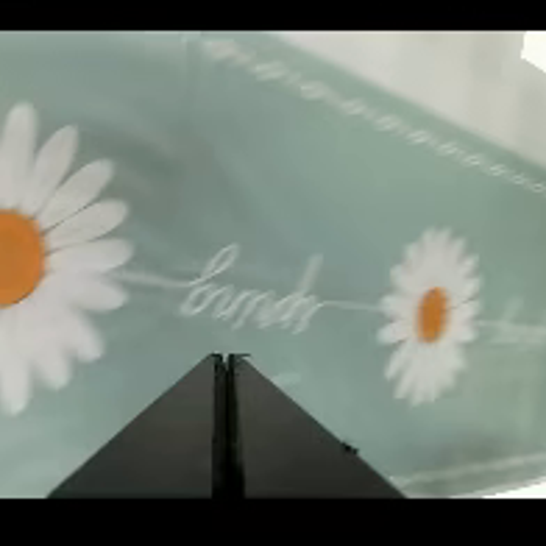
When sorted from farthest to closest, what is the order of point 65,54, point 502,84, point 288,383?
1. point 502,84
2. point 288,383
3. point 65,54

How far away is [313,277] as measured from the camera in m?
0.392

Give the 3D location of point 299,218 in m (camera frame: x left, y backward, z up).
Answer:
(-0.015, -0.379, 0.031)

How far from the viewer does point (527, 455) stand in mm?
607

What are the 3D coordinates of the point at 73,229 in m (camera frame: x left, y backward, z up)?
(0.085, -0.284, 0.019)

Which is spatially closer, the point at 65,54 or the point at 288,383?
the point at 65,54

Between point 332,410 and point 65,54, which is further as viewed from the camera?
point 332,410

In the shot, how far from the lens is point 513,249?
1.825ft

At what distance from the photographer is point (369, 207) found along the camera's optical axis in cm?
42.2

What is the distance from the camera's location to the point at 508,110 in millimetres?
529

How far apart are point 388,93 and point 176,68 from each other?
0.532ft

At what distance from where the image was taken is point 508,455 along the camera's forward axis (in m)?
0.580

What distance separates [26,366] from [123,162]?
0.323ft

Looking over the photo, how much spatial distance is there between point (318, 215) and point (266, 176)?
4.7 centimetres

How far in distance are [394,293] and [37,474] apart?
257 mm

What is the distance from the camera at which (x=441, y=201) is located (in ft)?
1.565

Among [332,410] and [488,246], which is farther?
[488,246]

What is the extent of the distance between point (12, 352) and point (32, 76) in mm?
112

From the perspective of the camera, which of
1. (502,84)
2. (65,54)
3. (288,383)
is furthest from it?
(502,84)

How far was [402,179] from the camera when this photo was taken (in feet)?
1.453

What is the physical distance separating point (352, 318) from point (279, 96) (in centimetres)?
14.4

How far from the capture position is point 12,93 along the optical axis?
260 millimetres

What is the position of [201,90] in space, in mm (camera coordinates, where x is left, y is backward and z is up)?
(35, -324, 89)
